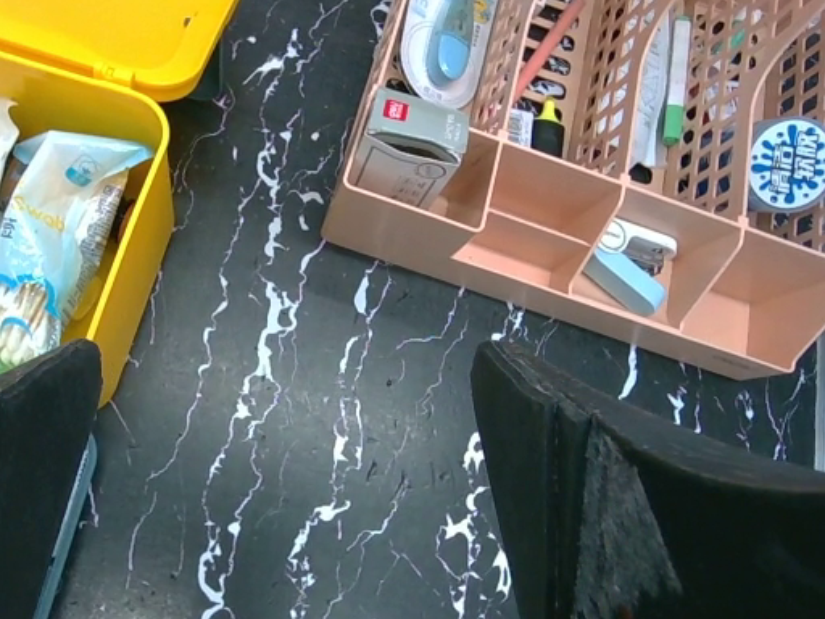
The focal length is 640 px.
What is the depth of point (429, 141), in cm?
33.3
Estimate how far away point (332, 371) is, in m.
0.413
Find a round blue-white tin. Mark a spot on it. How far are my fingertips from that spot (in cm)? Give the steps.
Where the fingertips would meet: pixel (285, 351), depth ~ 14.9 cm
Round blue-white tin: pixel (790, 162), depth ~ 42.0 cm
Forward = object depth - fingertip depth = 42.0 - 14.9 = 27.1 cm
Right of the fingertips ~ 32.3 cm
Down from the fingertips ~ -9.6 cm
Total distance = sqrt(forward**2 + right**2 + down**2) = sqrt(27.1**2 + 32.3**2 + (-9.6)**2) = 43.2 cm
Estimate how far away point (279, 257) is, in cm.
42.9
